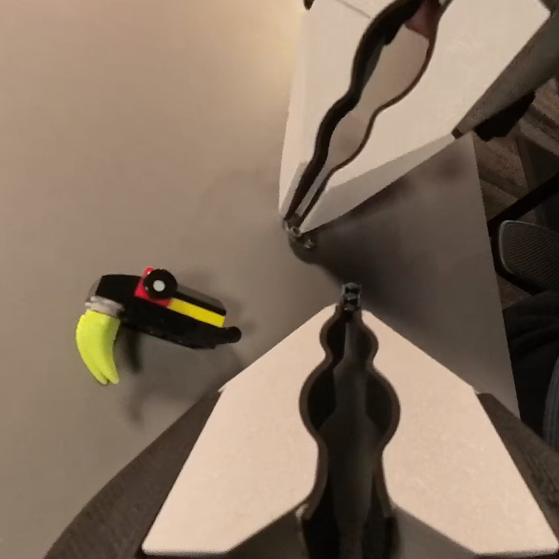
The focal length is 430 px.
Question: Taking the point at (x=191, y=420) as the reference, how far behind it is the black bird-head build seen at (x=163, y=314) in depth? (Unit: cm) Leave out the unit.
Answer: 3.1

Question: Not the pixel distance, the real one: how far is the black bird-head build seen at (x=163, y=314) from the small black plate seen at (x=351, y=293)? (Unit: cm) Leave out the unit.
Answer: 6.6

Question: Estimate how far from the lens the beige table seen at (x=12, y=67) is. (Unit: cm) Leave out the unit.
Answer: 16.0

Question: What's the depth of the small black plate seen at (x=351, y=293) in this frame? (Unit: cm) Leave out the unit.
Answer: 15.3

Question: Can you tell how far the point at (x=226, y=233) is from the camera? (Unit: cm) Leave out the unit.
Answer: 16.4

